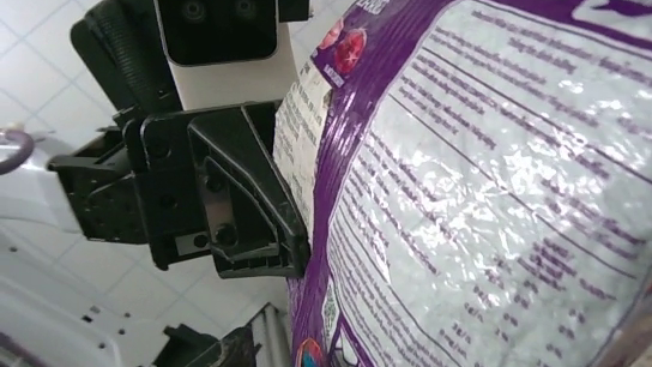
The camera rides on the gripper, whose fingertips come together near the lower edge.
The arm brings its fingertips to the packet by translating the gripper 1.6 centimeters to the right, 4.8 centimeters up and 1.2 centimeters back.
